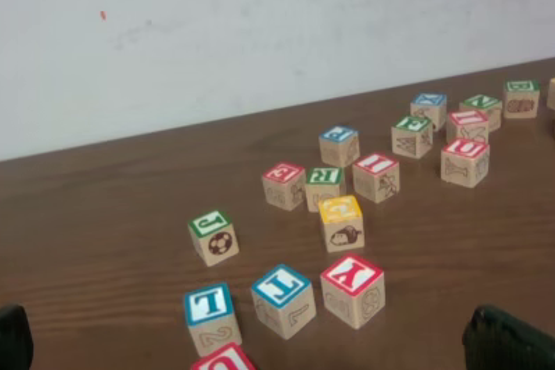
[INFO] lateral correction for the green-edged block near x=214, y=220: Left
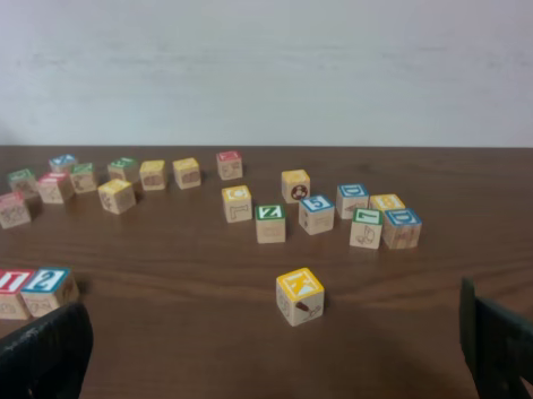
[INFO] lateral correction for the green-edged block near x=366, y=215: Right
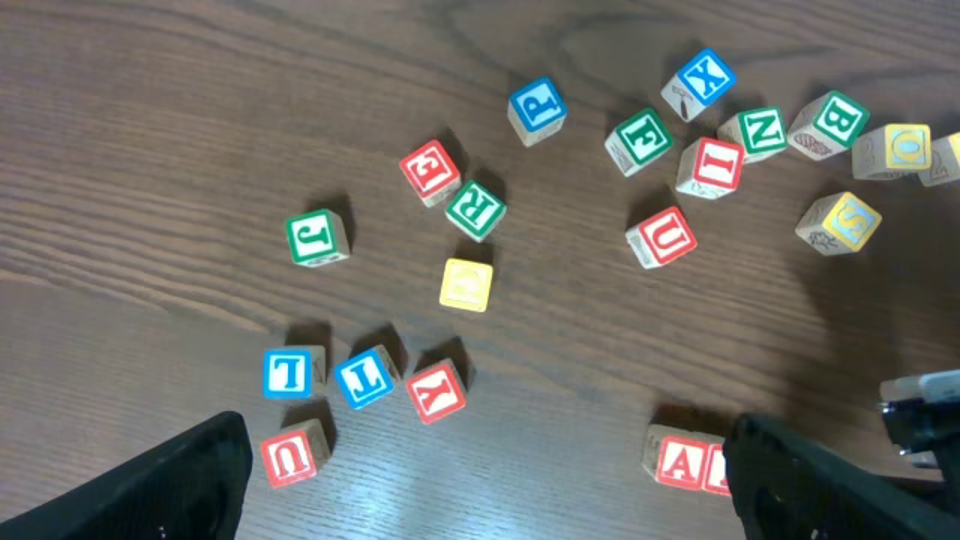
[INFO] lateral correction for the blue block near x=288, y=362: Left
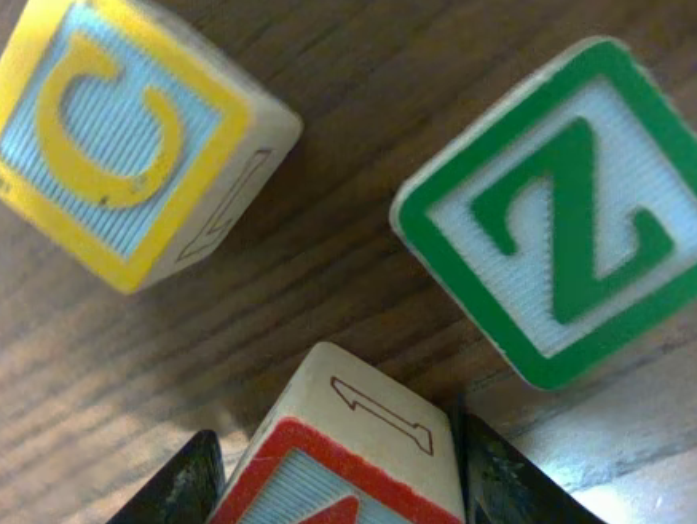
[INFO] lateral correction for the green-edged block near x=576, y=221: Right
